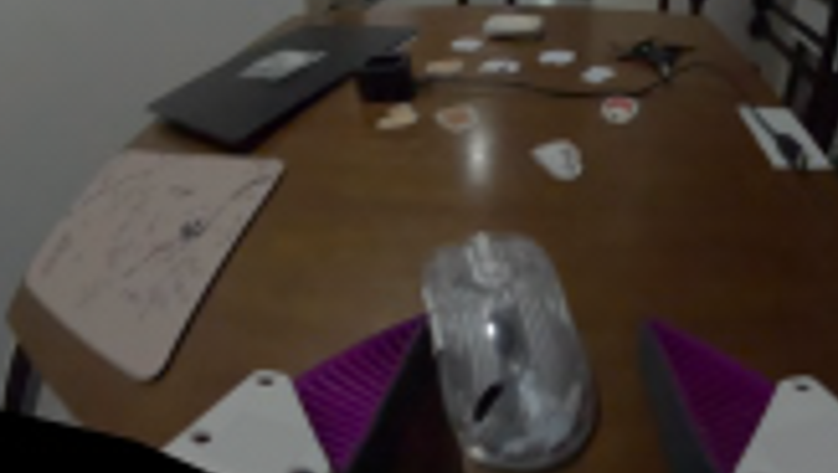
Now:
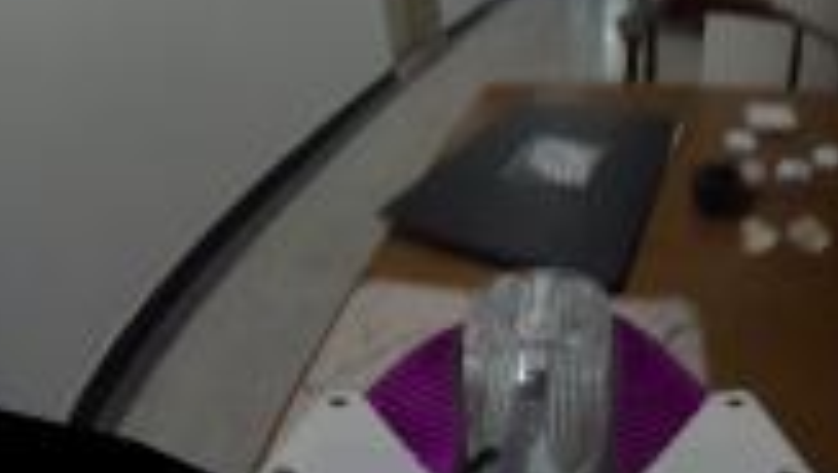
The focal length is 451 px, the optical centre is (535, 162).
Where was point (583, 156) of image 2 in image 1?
[303, 59]
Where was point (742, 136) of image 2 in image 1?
[471, 40]
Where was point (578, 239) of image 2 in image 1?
[242, 114]
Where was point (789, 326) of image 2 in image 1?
[357, 188]
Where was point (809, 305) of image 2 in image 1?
[396, 174]
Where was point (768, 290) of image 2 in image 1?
[366, 158]
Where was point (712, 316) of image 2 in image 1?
[297, 173]
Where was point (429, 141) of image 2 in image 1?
hidden
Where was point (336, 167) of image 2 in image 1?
hidden
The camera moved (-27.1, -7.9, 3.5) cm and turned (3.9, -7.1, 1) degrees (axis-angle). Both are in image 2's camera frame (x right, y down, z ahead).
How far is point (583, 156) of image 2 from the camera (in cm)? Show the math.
Match in image 1: (303, 59)
Lens distortion: too large to triangulate
Depth by eye ≈ 48.4 cm
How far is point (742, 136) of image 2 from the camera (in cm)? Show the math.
Match in image 1: (471, 40)
Lens distortion: too large to triangulate
Depth by eye ≈ 52.3 cm
